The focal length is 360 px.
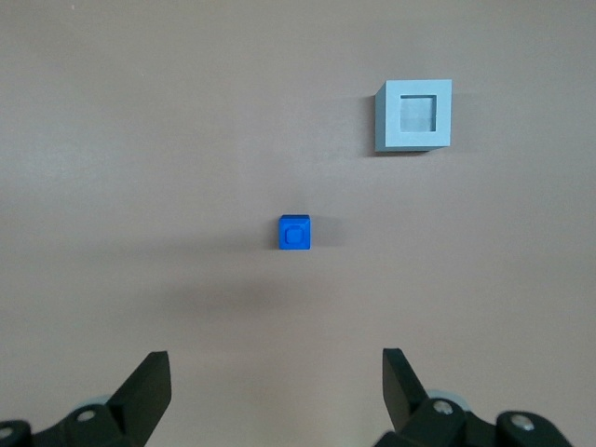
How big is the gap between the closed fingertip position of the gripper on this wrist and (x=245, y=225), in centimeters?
44.9

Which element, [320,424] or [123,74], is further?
[320,424]

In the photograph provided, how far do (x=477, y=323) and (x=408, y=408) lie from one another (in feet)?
1.904

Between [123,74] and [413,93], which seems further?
[123,74]

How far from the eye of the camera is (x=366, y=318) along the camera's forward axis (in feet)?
1.996

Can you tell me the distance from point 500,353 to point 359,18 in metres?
0.602

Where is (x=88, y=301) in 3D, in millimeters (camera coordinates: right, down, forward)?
(-366, 133, 611)

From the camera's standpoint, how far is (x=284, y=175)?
1.915ft

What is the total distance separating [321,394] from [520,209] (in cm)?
45.8

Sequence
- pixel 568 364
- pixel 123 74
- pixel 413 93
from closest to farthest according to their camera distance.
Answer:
pixel 413 93 < pixel 123 74 < pixel 568 364

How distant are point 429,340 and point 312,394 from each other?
0.735ft

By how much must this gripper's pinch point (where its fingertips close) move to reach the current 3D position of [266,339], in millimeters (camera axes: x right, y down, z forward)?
(-51, 145, 460)

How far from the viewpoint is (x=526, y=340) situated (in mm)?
609

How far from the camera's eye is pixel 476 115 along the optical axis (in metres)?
0.569

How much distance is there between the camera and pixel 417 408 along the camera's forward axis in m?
0.103

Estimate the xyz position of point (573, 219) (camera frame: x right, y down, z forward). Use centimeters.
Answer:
(44.6, -0.8, 58.4)

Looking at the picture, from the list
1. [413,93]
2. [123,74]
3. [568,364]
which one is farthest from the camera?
[568,364]

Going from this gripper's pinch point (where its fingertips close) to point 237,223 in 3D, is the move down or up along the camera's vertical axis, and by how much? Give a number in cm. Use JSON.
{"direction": "up", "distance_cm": 5.3}

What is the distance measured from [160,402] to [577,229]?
0.680 m

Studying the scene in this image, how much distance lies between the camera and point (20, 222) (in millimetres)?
598

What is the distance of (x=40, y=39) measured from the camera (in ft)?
1.853

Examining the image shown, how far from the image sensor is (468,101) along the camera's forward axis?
566 millimetres

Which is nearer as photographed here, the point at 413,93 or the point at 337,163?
the point at 413,93

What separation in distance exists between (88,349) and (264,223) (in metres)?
0.383

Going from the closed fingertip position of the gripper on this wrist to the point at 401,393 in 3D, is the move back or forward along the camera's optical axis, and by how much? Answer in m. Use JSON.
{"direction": "back", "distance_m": 0.048}

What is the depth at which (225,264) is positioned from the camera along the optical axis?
1.972 feet

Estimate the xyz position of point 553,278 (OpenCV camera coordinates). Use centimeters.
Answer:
(42.1, 9.2, 59.6)
